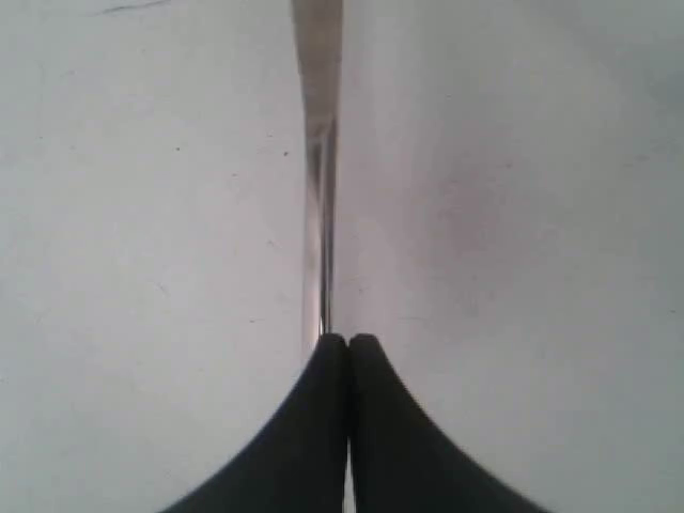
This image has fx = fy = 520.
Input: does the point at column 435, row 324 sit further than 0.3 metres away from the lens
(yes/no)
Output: No.
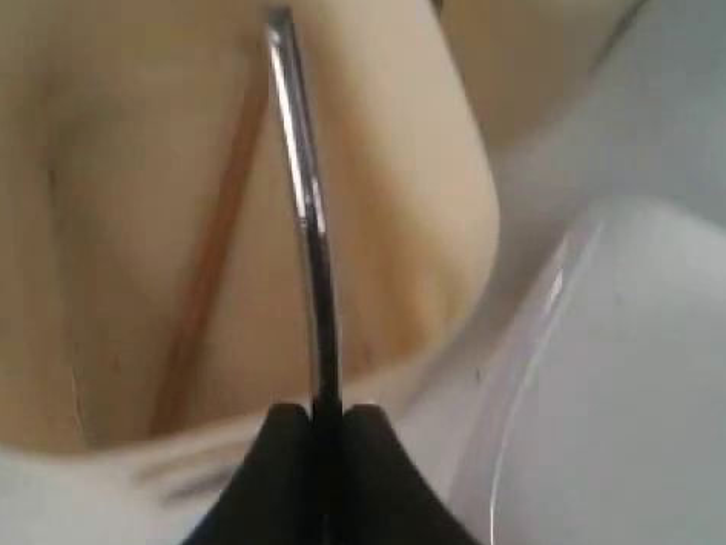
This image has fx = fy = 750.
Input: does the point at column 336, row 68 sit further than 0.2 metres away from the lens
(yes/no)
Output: Yes.
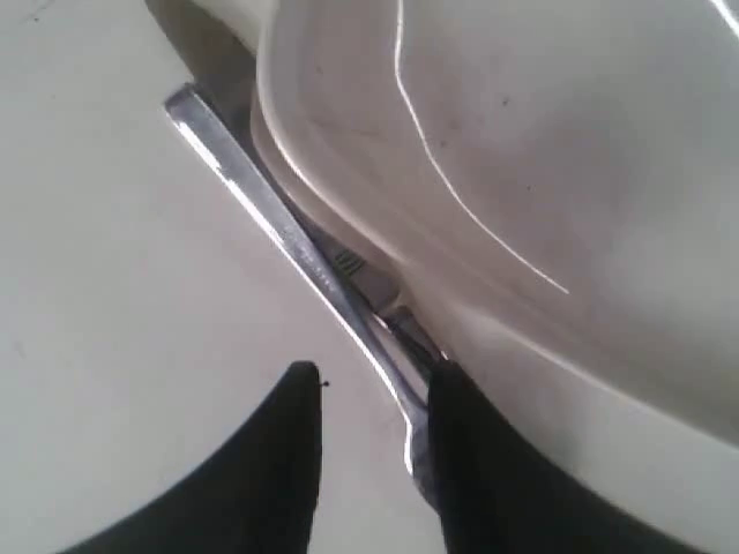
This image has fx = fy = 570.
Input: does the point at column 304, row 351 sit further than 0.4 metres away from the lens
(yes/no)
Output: No.
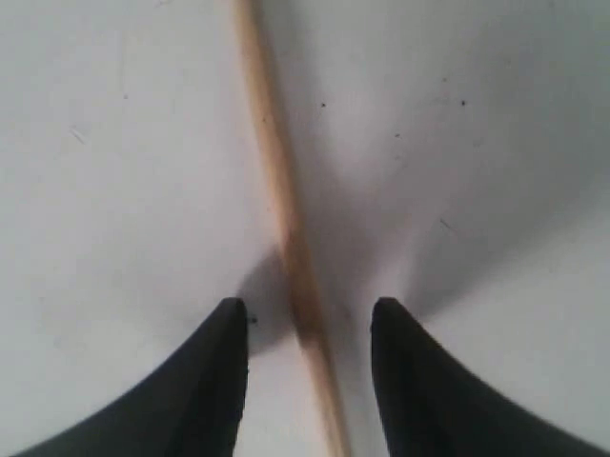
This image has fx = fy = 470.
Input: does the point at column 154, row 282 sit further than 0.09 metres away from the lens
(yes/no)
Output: Yes.
